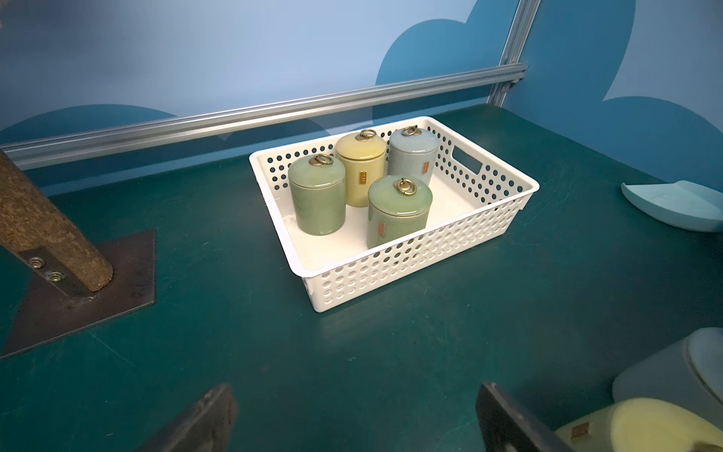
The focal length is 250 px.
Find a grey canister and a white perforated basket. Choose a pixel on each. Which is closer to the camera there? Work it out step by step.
Grey canister: pixel (412, 142), depth ≈ 39.6 cm
White perforated basket: pixel (350, 272), depth ≈ 26.6 cm
Compare the depths: 26.6 < 39.6
Closer: white perforated basket
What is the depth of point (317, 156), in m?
0.344
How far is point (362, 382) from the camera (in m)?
0.247
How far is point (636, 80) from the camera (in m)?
0.507
